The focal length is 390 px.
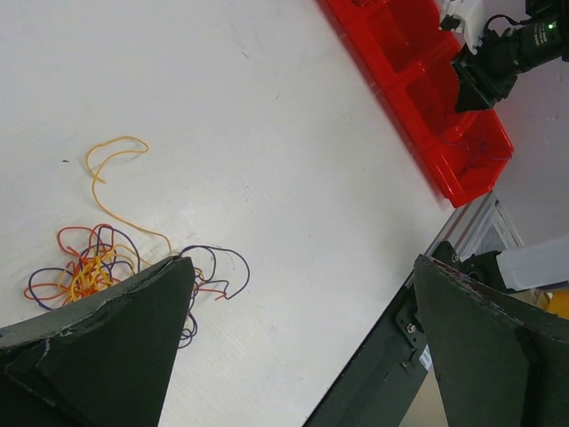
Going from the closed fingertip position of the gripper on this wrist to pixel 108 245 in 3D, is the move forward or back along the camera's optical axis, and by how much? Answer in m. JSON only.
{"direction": "forward", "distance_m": 0.249}

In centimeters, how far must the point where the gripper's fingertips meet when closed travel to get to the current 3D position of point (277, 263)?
35.0

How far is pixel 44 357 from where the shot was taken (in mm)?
68

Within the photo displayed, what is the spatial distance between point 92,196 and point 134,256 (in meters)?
0.074

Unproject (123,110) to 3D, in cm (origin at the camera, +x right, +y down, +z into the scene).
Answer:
(-17.5, -11.2, 43.0)

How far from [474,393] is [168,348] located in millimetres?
92

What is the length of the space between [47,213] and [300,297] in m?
0.299

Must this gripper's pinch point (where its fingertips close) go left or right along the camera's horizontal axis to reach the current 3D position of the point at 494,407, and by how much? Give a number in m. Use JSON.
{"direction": "right", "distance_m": 0.040}

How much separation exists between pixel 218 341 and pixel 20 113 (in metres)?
0.304

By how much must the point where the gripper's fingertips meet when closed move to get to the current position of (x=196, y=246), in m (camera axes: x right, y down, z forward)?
(-0.106, 0.018, 0.292)

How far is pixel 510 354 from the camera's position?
0.250 feet

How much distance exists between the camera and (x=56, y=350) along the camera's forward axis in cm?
7.2

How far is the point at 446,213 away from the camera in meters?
0.695

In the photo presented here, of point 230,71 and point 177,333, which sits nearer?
point 177,333

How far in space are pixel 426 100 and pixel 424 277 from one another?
2.184 ft

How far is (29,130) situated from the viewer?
1.251 ft

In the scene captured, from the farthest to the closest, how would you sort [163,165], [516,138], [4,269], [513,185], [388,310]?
[513,185] > [516,138] > [388,310] > [163,165] > [4,269]

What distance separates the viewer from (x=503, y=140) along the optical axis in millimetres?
707

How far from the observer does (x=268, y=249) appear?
49.3 centimetres

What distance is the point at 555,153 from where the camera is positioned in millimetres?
673

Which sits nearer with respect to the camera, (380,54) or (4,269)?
(4,269)

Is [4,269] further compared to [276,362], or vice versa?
[276,362]

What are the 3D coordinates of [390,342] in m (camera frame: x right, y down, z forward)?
(0.160, 0.195, 0.571)

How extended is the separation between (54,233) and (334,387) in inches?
14.95

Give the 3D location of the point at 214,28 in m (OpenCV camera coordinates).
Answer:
(-0.090, -0.239, 0.507)

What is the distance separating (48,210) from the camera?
1.240 feet

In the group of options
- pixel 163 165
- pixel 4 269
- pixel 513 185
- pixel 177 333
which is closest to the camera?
pixel 177 333
